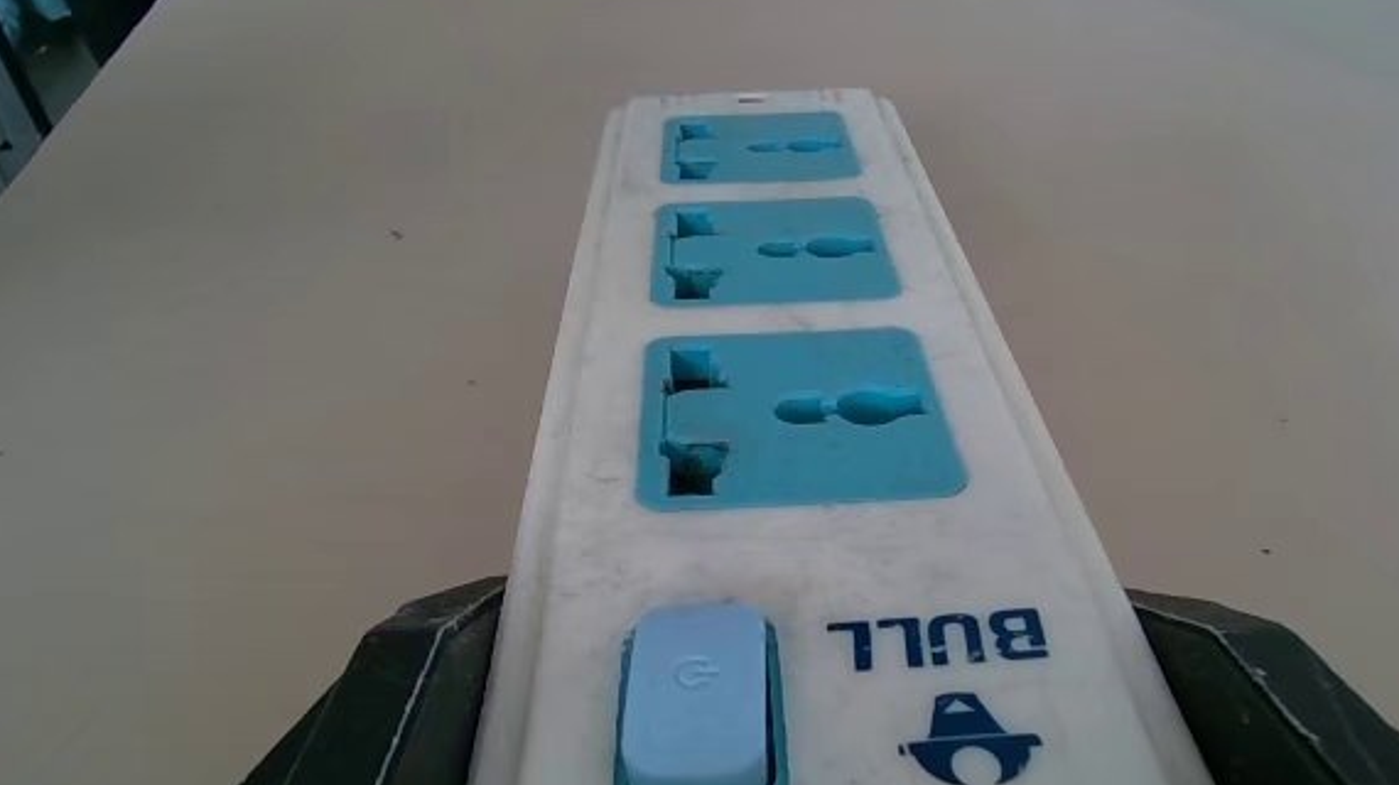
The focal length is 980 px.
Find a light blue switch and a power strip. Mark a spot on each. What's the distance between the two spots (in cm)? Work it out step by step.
Light blue switch: at (693, 732), depth ~ 7.1 cm
Power strip: at (840, 756), depth ~ 7.3 cm
Gap in the image plane ~ 1.1 cm
Depth gap = 7.3 - 7.1 = 0.2 cm
Distance = sqrt(gap in the image plane**2 + depth gap**2) = sqrt(1.1**2 + 0.2**2) = 1.1 cm
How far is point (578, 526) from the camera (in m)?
0.093
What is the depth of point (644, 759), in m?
0.069
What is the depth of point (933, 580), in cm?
8.6
